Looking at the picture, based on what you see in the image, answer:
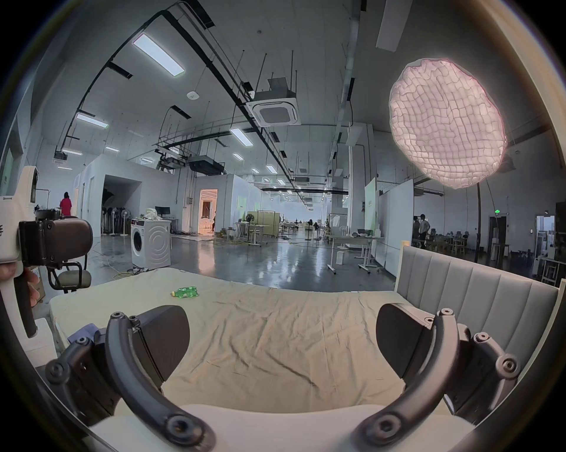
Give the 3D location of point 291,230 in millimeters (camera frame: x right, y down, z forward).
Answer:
(361, 202, 7391)

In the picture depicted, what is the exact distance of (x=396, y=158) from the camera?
6.296 m

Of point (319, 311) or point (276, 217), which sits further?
point (276, 217)

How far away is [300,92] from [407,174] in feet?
20.321

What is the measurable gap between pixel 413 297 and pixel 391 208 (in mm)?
2910

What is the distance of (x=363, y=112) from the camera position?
4868 millimetres

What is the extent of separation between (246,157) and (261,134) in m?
3.394

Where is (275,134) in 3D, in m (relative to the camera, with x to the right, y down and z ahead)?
(-0.350, -4.275, 7.102)

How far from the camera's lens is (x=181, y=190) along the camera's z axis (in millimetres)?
7101

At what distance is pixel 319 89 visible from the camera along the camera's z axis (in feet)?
13.541

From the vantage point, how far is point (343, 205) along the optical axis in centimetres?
732.0

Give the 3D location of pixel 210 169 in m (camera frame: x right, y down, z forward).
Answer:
(-3.349, -2.642, 7.010)

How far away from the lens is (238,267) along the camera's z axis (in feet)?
10.724

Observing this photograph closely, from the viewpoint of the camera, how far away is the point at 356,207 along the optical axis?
19.244ft

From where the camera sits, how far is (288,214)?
25.188ft

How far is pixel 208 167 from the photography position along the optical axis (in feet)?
22.502

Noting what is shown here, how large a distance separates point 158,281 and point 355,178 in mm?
6542

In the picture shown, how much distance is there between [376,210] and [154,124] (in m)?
9.488

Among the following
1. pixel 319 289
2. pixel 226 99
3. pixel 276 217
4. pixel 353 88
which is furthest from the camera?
pixel 276 217

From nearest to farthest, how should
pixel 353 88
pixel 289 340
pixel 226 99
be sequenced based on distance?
1. pixel 289 340
2. pixel 353 88
3. pixel 226 99

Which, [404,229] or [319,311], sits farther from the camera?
[404,229]

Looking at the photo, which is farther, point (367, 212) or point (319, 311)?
point (367, 212)

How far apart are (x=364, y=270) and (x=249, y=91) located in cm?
620.9
